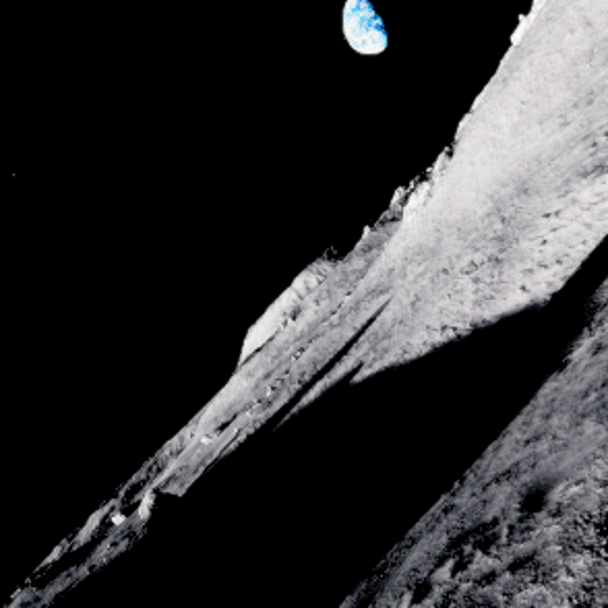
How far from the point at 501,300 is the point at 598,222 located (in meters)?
7.31

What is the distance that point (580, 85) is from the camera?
5864 centimetres

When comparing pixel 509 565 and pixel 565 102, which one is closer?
pixel 509 565

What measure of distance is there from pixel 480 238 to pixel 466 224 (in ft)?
43.9

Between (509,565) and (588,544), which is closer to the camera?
(588,544)

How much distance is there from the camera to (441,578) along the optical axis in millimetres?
7906

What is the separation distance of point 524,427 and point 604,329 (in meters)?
4.72

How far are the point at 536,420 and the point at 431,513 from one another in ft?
9.51

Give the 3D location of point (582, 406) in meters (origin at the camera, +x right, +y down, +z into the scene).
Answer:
(4.36, 1.62, 10.13)

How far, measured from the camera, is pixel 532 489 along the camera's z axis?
8029 millimetres

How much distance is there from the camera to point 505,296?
125 feet

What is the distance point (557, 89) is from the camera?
6290cm

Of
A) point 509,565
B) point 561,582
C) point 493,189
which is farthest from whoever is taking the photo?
point 493,189

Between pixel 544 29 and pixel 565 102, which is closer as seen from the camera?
pixel 565 102

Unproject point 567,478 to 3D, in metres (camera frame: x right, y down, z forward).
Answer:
(2.93, 1.94, 7.12)

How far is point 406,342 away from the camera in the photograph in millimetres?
50044

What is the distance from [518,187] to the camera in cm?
5505

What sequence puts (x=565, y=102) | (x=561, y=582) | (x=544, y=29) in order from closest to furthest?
(x=561, y=582), (x=565, y=102), (x=544, y=29)

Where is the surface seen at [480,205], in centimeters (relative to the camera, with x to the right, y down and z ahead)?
(1784, -957, 6620)

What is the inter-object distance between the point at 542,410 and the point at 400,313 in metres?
51.8

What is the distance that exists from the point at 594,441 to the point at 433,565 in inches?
111

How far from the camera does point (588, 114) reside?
49332mm

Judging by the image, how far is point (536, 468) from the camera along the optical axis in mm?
8878
